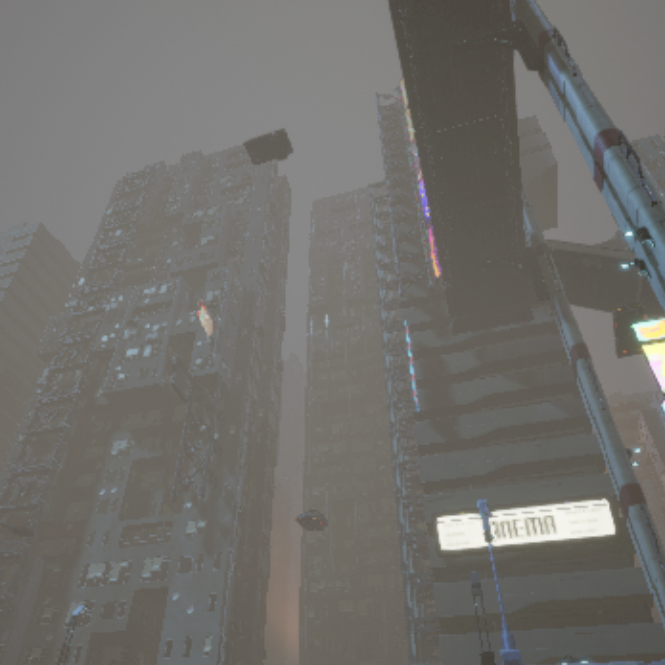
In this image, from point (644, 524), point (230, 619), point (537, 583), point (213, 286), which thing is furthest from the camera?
point (213, 286)

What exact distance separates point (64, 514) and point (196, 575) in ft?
50.7

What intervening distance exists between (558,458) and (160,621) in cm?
3325

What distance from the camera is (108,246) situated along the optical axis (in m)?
75.7

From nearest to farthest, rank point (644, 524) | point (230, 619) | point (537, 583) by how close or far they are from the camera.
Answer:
1. point (644, 524)
2. point (537, 583)
3. point (230, 619)

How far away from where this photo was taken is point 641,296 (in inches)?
1687

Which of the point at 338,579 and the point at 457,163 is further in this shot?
the point at 338,579

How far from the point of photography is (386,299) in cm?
6544

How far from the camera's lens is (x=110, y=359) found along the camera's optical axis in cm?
6251

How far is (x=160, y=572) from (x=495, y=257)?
34.4 m

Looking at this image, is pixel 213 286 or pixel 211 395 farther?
pixel 213 286

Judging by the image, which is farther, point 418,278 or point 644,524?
point 418,278

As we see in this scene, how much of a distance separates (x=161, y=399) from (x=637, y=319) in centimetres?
4036

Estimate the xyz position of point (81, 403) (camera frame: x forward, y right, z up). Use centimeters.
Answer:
(6155, -2621, -745)

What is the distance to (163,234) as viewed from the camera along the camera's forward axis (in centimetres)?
7801

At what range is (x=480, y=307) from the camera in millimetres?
48202

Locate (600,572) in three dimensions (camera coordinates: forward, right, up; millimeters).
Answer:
(36253, 15244, -13848)

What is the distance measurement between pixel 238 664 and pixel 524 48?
149 ft

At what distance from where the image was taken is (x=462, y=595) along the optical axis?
37192 mm

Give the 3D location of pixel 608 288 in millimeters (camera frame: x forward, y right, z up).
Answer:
(44411, 18959, 2965)

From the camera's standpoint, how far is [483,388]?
4679 cm

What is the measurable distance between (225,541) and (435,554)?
16.7m

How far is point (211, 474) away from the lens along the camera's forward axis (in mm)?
49783
